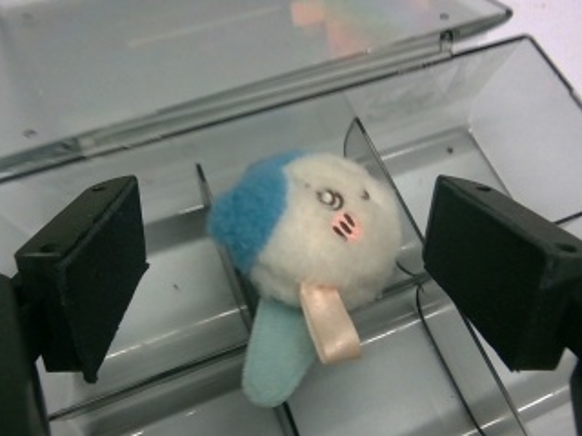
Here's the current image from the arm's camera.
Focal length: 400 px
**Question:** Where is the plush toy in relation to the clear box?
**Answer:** The plush toy is in the clear box, resting on top of its dividers.

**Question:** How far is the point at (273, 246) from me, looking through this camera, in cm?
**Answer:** 10.6 cm

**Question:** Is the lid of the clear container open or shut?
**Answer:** Open

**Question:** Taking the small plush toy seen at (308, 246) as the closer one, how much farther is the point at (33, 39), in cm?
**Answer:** 6.5 cm

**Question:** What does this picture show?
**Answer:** A small white and blue plush toy lies between two black gripper fingers in an open, clear plastic box with compartments.

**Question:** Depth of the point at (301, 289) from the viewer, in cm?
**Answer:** 10.3 cm

